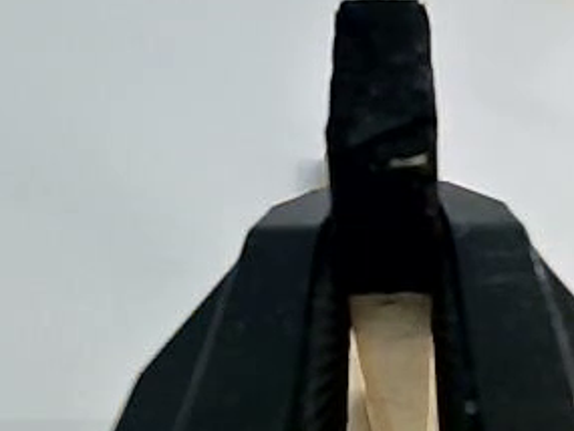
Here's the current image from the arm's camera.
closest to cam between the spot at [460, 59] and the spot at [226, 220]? The spot at [226, 220] is closest.
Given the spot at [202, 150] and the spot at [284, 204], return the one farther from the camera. The spot at [202, 150].
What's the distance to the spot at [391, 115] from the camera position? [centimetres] Close to 7.3 cm.
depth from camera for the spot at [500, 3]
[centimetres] The spot at [500, 3] sits about 36.1 cm away.
